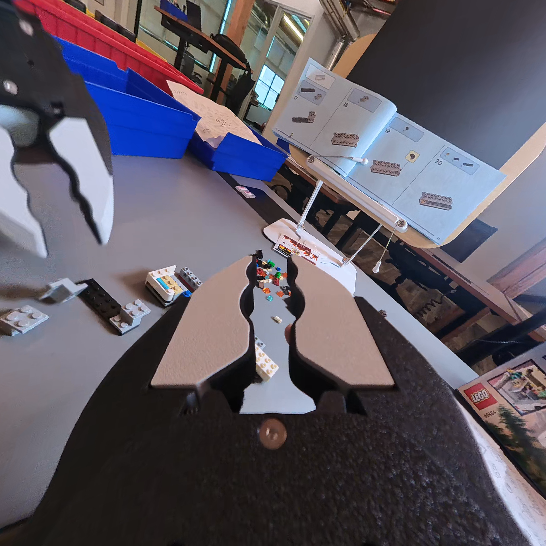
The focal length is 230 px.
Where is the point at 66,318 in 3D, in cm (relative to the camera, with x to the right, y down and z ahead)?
(-16.1, 3.6, 17.8)

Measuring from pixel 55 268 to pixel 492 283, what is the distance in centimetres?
283.0

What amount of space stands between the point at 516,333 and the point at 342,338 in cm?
157.0

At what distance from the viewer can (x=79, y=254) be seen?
226 millimetres

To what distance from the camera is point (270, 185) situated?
3452 millimetres

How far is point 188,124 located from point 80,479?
0.58 m

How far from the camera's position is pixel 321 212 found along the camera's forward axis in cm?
304.9

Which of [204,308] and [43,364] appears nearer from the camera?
[204,308]

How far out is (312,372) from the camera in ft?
0.22

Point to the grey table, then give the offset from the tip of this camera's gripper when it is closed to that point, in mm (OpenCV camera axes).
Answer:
[177, 206], offset (-159, -102, 237)

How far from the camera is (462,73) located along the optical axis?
345 millimetres

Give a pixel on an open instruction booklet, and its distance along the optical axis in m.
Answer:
(384,148), 0.380 m

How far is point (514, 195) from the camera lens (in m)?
3.56

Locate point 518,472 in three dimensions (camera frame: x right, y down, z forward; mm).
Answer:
(334, 271, 311)

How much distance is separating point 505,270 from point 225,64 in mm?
3675

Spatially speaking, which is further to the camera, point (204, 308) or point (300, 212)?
point (300, 212)

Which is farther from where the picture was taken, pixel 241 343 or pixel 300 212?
pixel 300 212

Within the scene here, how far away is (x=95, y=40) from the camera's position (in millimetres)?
524

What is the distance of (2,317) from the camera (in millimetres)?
149

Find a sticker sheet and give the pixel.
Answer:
[298, 251]

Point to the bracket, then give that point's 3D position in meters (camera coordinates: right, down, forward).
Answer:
(63,291), at (-0.167, 0.014, 0.183)
